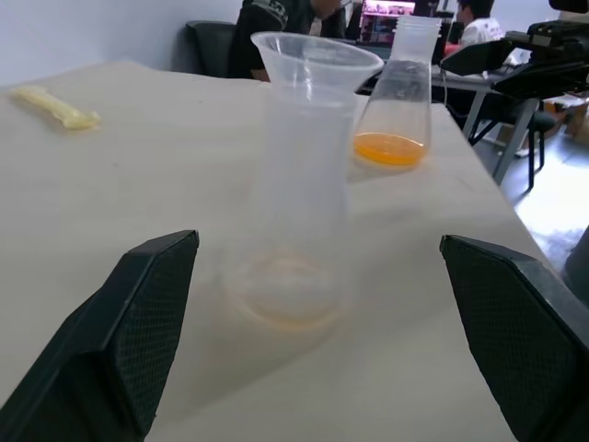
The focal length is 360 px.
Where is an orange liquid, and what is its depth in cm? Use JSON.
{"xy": [379, 147], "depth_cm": 41.7}
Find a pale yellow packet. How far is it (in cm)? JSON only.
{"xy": [75, 120], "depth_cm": 43.7}
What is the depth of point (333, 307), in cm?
21.3
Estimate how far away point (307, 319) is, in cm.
20.3
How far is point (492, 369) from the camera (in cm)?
7.7
